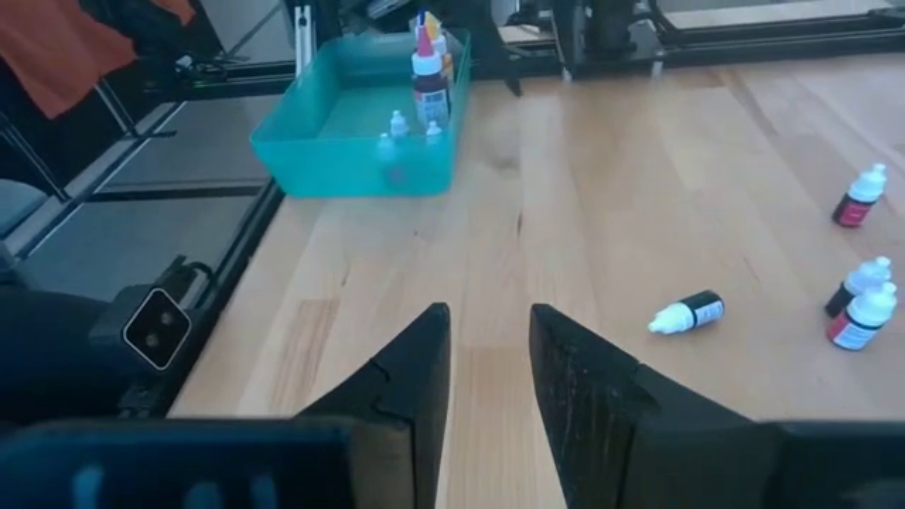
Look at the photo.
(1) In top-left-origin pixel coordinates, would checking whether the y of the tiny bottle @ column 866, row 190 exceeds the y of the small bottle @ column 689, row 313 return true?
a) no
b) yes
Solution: a
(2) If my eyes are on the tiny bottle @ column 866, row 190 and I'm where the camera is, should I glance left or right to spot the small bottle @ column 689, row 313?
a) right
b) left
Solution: b
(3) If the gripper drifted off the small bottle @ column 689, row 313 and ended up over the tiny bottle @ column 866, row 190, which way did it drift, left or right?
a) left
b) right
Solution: b
